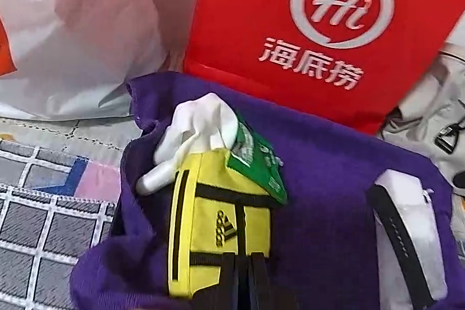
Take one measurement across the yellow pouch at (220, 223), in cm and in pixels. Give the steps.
Actual size ≈ 7.3 cm
Opposite edges: (170, 219), (269, 228)
Size in the image = sqrt((269 - 170)^2 + (228 - 219)^2) = 99 px
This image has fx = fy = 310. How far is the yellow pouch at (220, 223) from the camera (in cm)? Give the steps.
Distance from the camera = focal length * actual size / size in the image = 310 * 7.3 / 99 = 22.9 cm
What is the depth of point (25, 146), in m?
0.23
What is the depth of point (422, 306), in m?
0.25
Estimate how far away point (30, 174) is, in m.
0.22
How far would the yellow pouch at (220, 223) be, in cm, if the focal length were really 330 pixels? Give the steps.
Distance from the camera = focal length * actual size / size in the image = 330 * 7.3 / 99 = 24.3 cm
